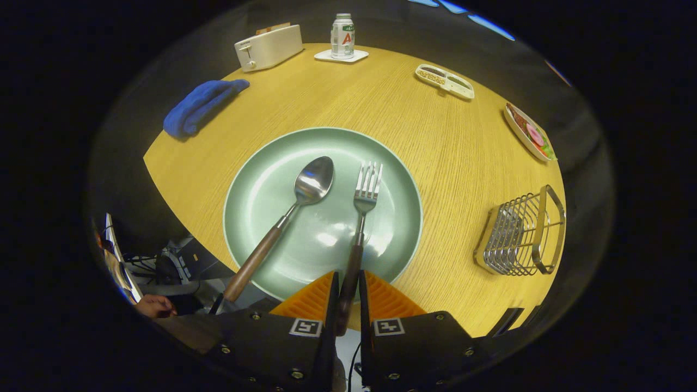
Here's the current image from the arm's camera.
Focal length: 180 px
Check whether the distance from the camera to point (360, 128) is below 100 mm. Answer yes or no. No
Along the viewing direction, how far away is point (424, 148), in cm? 23.4 cm
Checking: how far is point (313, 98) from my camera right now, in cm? 25.1 cm
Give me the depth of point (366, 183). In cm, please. 19.6 cm
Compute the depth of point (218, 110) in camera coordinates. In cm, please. 23.9 cm
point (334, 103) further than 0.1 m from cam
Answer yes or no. Yes
